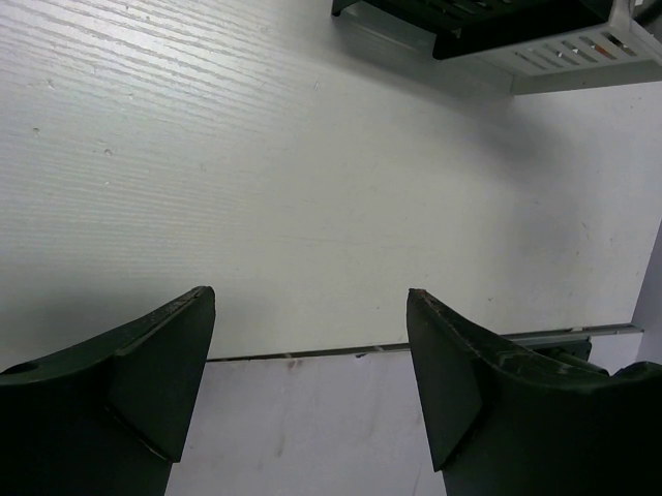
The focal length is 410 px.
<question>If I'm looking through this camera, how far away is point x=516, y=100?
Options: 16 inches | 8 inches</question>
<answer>16 inches</answer>
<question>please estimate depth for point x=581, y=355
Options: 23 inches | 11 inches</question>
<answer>23 inches</answer>
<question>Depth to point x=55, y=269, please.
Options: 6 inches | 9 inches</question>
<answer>9 inches</answer>
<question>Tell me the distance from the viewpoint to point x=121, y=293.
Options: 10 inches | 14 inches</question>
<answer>10 inches</answer>
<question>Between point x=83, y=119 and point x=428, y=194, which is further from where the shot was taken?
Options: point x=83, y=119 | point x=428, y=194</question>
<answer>point x=428, y=194</answer>
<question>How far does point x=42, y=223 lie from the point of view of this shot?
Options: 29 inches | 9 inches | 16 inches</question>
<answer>9 inches</answer>
